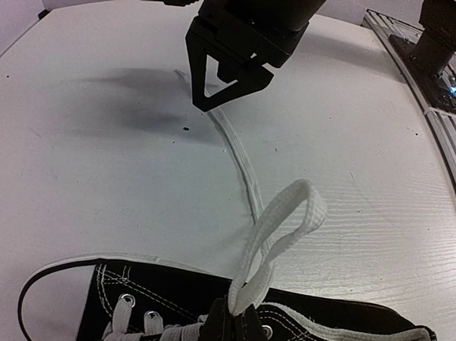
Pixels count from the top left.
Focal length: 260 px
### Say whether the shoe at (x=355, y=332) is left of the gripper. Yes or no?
No

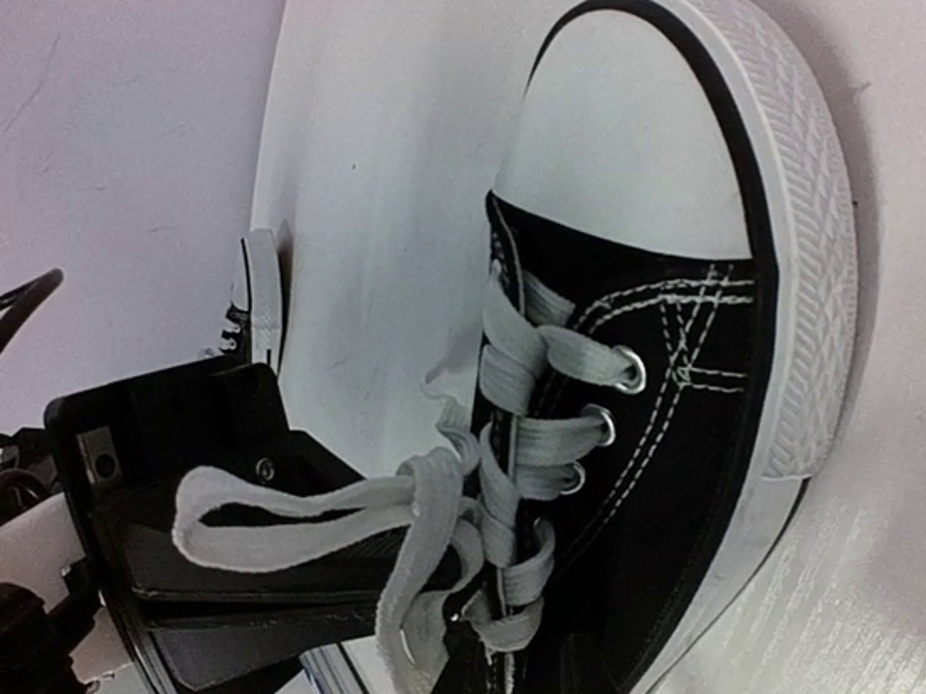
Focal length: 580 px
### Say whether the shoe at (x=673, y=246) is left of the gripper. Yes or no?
No

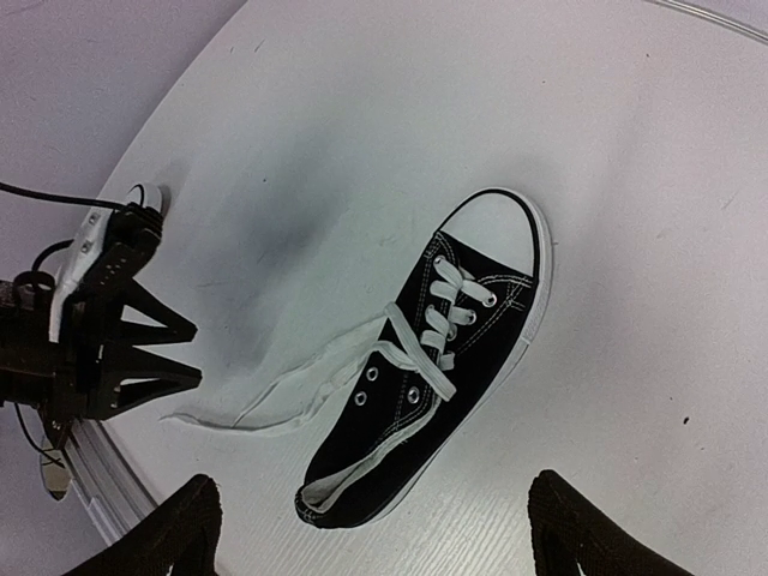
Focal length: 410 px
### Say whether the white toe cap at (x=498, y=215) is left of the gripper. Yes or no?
No

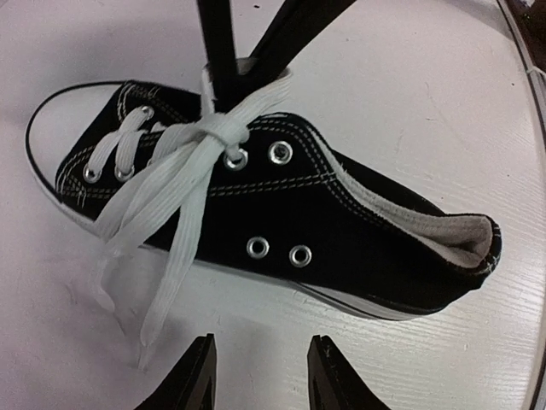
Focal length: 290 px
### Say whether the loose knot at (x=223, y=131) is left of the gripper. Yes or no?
Yes

